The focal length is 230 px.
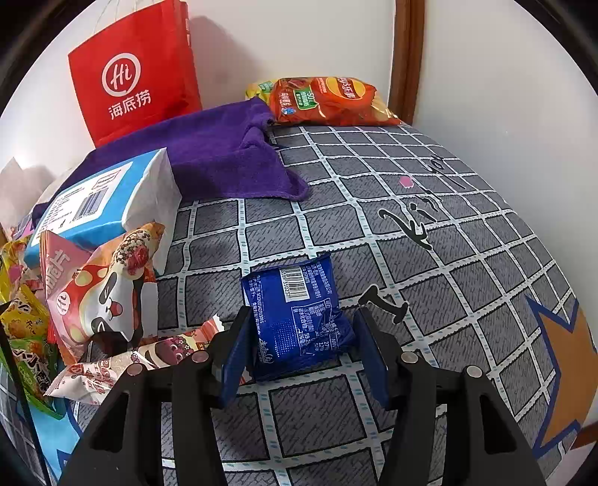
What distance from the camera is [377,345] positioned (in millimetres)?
81

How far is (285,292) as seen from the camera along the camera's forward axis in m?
0.114

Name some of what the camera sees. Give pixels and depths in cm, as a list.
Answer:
- orange chips bag [329, 100]: 27.7 cm
- dark blue packet [295, 299]: 11.2 cm
- cloth [448, 261]: 13.9 cm

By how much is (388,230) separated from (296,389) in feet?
0.398

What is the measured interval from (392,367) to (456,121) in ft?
1.680

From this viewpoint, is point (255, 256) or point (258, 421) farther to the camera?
point (255, 256)

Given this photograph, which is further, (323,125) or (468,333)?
(323,125)

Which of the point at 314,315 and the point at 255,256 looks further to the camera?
the point at 255,256

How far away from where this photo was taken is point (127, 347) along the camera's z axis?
0.257 feet

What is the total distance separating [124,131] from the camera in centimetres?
28.1

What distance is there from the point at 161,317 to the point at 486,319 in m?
0.204

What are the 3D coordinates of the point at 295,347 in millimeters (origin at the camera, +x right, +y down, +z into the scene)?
(-4, 42, 98)

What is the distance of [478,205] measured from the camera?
7.20 inches

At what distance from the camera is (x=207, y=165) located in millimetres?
170

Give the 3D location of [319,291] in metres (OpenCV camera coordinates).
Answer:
(0.008, 0.018, 0.115)

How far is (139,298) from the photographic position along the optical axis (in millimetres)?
91

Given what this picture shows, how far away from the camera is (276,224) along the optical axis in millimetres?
165

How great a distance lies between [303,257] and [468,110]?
1.518 feet
